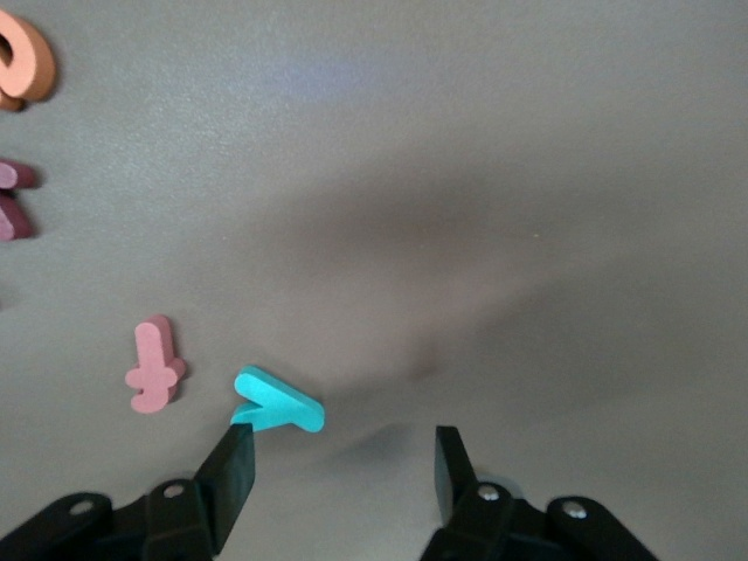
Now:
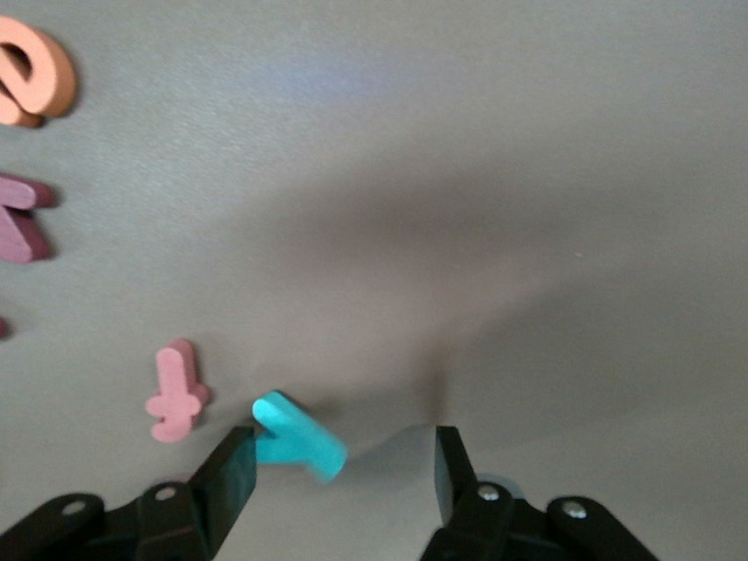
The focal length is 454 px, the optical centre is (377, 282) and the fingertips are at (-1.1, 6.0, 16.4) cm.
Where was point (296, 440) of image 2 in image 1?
[279, 409]
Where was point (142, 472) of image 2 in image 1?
[121, 444]
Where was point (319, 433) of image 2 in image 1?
[303, 403]
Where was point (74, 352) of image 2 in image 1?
[55, 327]
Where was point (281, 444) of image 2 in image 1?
[263, 414]
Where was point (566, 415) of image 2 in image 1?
[551, 404]
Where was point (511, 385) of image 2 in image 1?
[497, 375]
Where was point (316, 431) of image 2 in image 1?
[300, 402]
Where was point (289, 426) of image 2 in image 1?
[272, 396]
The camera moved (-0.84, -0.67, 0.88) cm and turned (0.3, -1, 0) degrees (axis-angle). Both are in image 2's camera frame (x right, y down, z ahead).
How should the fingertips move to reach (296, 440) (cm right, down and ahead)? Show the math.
Match in image 1: (279, 409)
Lens distortion: small
Corrected for the turn = (279, 409) rotated by (-0.3, 1, 0) degrees = (287, 411)
Shift in y = 411 - 440 = -29 px
Pixels from centre = 411 - 282 = 129 px
Depth = (focal length · move down - pixels from centre · move ahead) / shift = (454 · (-0.67) - 129 · 0.88) / (-29) = (-304.18 - 113.52) / (-29) = -417.7 / (-29) = 14.4 cm
Right of the camera = (x - centre x) · depth / focal length = (296 - 377) · 14.4 / 454 = -2.6 cm
Down from the camera = (y - centre y) · depth / focal length = (440 - 282) · 14.4 / 454 = 5.0 cm
From the fingertips = (right, down, depth) - fingertips = (-2.6, 5.0, 14.4) - (-1.1, 6.0, 16.4) = (-1.5, -1.0, -2.0) cm
Between the fingers? maybe
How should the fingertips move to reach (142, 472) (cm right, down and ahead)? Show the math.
Match in image 1: (121, 444)
Lens distortion: small
Corrected for the turn = (121, 444) rotated by (-0.3, 1, 0) degrees = (131, 445)
Shift in y = 445 - 472 = -27 px
Pixels from centre = 445 - 282 = 163 px
Depth = (focal length · move down - pixels from centre · move ahead) / shift = (454 · (-0.67) - 163 · 0.88) / (-27) = (-304.18 - 143.44) / (-27) = -447.62 / (-27) = 16.6 cm
Right of the camera ≈ -8.7 cm
Down from the camera ≈ 7.1 cm
From the fingertips = (right, down, depth) - fingertips = (-8.7, 7.1, 16.6) - (-1.1, 6.0, 16.4) = (-7.6, 1.1, 0.2) cm
Between the fingers? no
